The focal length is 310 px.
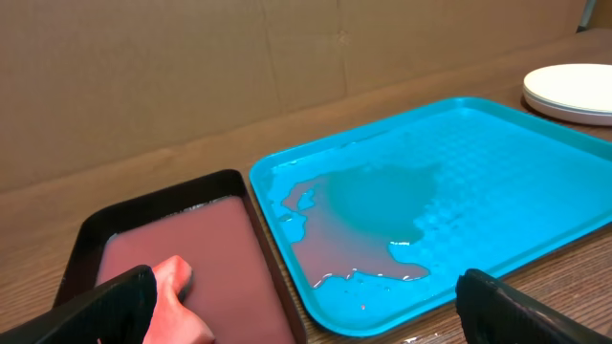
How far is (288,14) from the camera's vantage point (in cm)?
54.5

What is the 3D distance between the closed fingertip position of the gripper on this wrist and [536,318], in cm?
5.8

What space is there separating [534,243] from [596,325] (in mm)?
77

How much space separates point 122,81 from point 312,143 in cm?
33.2

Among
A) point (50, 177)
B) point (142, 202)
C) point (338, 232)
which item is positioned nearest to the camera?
point (338, 232)

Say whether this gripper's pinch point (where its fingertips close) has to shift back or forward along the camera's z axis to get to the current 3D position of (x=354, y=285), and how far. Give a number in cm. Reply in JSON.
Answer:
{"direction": "forward", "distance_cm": 18.4}

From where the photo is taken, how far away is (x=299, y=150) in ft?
1.55

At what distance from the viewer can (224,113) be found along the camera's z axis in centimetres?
58.7

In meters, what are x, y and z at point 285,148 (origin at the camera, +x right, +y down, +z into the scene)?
(-0.035, -0.040, 0.511)

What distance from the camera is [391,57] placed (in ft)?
2.11

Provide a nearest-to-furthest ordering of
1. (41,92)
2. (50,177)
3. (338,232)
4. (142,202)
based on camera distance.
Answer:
(338,232) → (142,202) → (41,92) → (50,177)

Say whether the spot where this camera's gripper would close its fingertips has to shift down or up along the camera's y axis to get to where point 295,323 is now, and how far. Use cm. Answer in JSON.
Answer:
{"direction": "down", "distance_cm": 8.3}

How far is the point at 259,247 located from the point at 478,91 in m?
0.51

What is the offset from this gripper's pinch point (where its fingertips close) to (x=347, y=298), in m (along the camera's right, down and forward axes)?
(0.036, 0.075, 0.174)

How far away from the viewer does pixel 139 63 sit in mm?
506

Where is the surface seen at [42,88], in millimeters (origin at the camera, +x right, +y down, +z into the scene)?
(-412, -132, 479)

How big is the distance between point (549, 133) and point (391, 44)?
335 millimetres

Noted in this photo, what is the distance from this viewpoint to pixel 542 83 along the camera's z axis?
0.51 metres

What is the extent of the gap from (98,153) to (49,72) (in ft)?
0.47

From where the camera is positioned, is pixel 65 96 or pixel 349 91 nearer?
pixel 65 96

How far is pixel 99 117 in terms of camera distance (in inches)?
20.58

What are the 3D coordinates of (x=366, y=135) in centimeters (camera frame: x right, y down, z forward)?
(9.6, -6.1, 50.0)

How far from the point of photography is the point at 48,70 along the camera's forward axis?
47.2 cm

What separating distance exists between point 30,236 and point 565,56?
1.03m

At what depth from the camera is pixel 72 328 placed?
0.06 m

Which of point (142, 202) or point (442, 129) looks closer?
point (142, 202)
